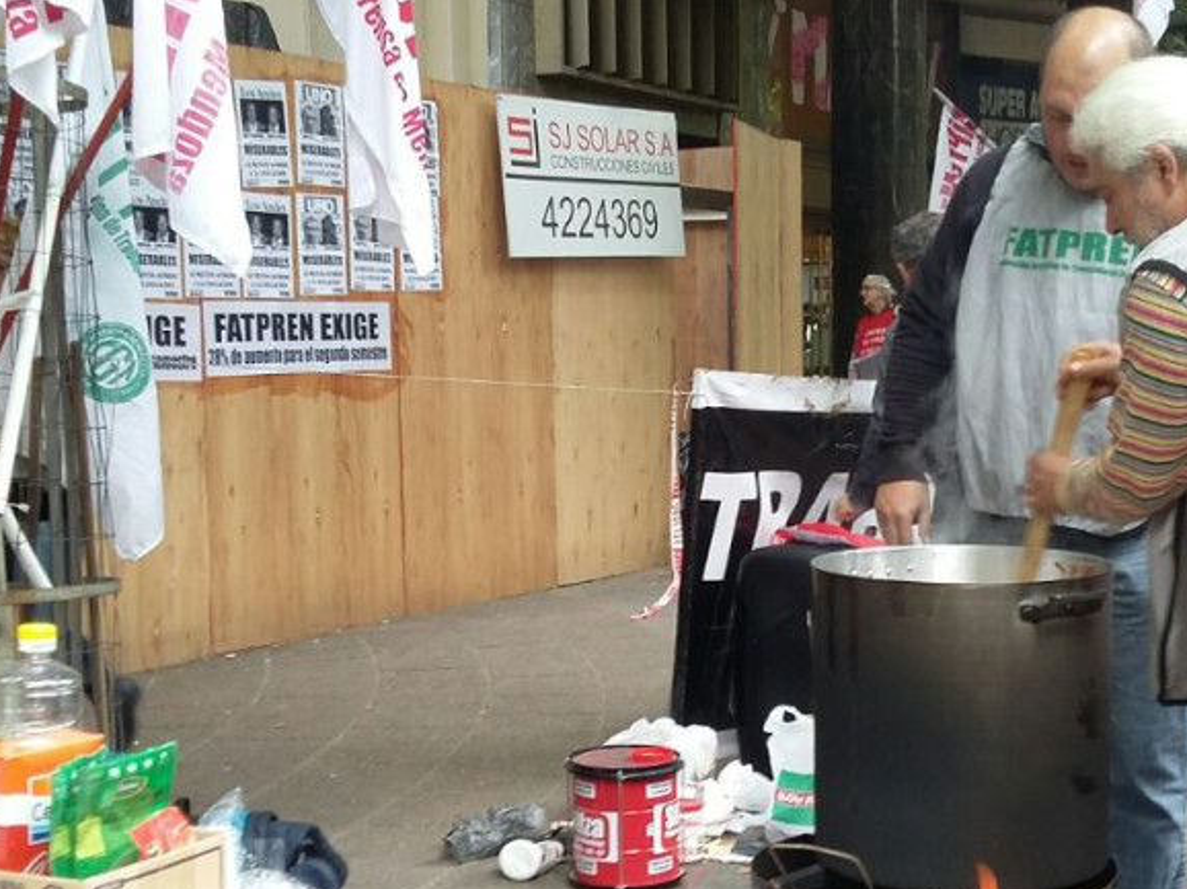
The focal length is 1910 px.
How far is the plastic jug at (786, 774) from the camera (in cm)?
511.3
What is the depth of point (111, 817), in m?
2.262
